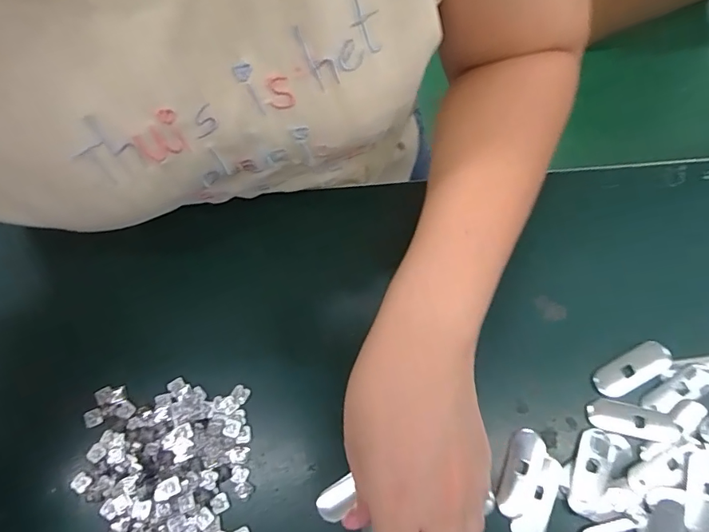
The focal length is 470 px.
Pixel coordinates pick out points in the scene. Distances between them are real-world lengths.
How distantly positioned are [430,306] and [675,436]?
0.182 meters

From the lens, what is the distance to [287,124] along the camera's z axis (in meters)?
0.239

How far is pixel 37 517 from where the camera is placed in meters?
0.323

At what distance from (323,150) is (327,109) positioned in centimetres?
2.9

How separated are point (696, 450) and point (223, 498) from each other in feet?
0.932

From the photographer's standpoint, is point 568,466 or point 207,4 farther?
point 568,466

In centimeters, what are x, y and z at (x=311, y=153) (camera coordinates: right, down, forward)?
(-2.3, -6.1, 26.1)

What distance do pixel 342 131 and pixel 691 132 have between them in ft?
4.298

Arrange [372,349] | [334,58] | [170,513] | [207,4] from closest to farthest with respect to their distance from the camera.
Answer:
[207,4] → [334,58] → [372,349] → [170,513]

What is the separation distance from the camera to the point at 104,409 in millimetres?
294

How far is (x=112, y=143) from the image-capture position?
222 mm

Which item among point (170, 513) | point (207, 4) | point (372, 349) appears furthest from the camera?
point (170, 513)

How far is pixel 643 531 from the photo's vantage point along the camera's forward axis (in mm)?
259

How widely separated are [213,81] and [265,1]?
0.044 m

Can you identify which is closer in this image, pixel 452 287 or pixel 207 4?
pixel 207 4

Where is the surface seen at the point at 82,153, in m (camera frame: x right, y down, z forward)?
(-0.122, -0.050, 0.218)

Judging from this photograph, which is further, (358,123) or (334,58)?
(358,123)

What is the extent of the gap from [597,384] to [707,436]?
0.219 feet

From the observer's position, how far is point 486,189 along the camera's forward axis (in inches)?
10.20

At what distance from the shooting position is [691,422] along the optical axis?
27.9 centimetres

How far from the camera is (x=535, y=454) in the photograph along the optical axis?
0.278 metres

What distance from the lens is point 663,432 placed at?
0.913 ft

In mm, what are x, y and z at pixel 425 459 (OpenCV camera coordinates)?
(32, 86, 205)
